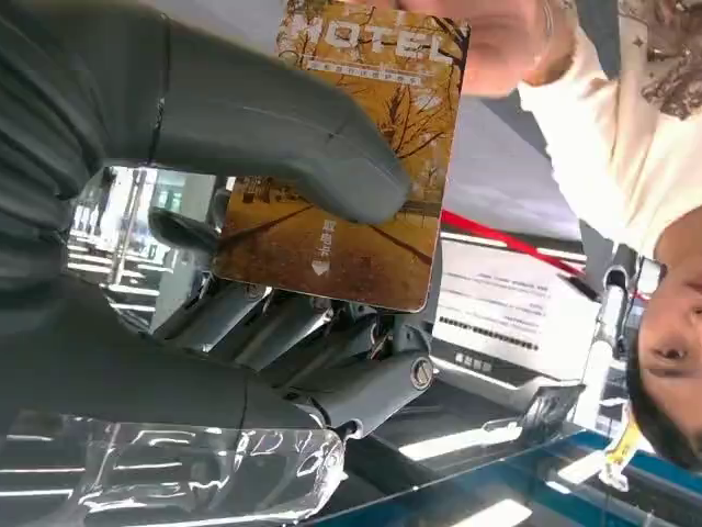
### Going by depth from the camera, is the surface at (x=495, y=304) the nearer one relative to the surface at (x=565, y=504)? (yes/no)
No.

### Going by depth from the camera, is the surface at (x=604, y=495) the nearer one relative to the surface at (x=467, y=360)? (yes/no)
Yes.

### Going by depth from the camera, is the surface at (x=499, y=315) the nearer one relative to the surface at (x=547, y=500)? (yes/no)
No.

### If I drew a straight line from the surface at (x=604, y=495) to the surface at (x=565, y=504), how long would it be? Use m. Digits only.
0.31

### In this photo, does the surface at (x=530, y=302) lie less than 2.7 m from the point the shot was taken from? (yes/no)
No.

### Next, the distance between the surface at (x=547, y=500) and the surface at (x=499, y=315). Use m. Digits only.
3.51

### The surface at (x=530, y=302) from the surface at (x=467, y=360), distance? Use m. Digits only.
1.31

